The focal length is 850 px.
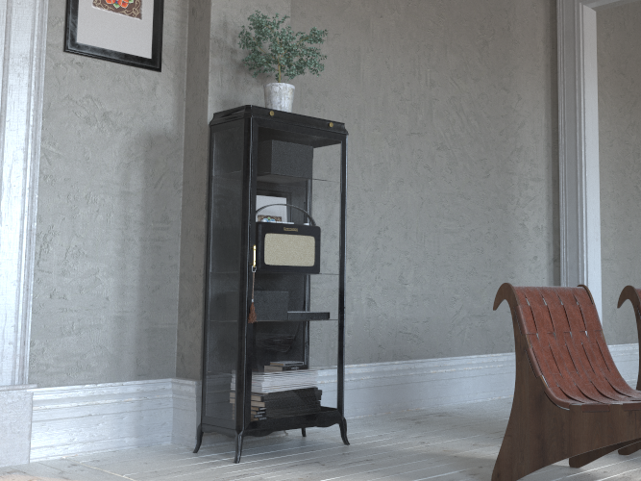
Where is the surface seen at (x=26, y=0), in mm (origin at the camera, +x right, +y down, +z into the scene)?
(-1213, -997, 3645)

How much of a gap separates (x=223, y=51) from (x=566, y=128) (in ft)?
9.66

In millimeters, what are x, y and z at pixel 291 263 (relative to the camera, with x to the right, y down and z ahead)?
(-121, 96, 3718)

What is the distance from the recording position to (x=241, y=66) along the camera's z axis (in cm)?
410

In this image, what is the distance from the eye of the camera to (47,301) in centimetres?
368

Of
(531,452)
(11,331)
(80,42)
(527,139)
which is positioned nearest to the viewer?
(531,452)

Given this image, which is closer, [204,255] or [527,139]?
[204,255]

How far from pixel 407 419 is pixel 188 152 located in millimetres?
1833

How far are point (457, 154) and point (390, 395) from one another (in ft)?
5.23

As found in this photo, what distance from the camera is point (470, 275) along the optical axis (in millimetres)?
5427

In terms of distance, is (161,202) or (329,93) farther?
(329,93)

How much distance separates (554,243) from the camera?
6.04 m

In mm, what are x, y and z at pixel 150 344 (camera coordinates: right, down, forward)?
(-759, 467, 3975)

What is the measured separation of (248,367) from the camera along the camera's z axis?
3.55 m

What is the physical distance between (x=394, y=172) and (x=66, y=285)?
206 centimetres

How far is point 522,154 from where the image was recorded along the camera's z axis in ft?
19.2

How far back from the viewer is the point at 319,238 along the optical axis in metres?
3.82

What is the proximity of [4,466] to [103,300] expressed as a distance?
2.46 ft

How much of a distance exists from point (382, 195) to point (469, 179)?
81 cm

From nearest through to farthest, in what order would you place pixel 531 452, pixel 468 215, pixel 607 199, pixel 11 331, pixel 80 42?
pixel 531 452 < pixel 11 331 < pixel 80 42 < pixel 468 215 < pixel 607 199

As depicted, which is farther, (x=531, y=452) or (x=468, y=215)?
(x=468, y=215)

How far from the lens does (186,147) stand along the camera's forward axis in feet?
13.4

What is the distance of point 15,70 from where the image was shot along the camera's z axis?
11.8 ft
